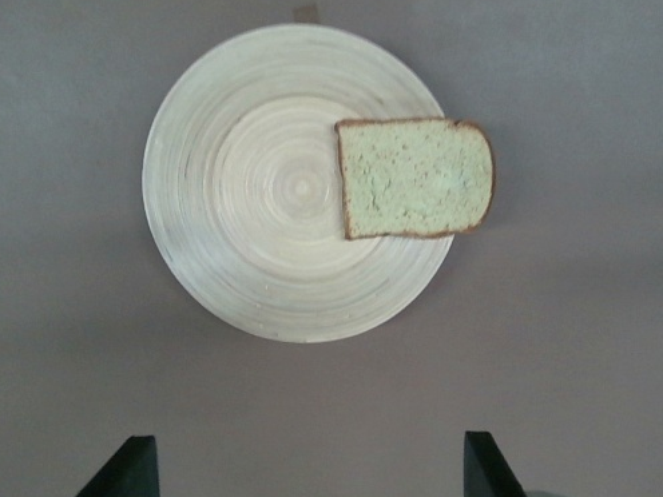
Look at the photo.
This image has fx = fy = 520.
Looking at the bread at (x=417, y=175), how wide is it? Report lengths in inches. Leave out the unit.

5.5

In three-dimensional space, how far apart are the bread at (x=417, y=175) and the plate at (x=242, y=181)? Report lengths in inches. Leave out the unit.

6.9

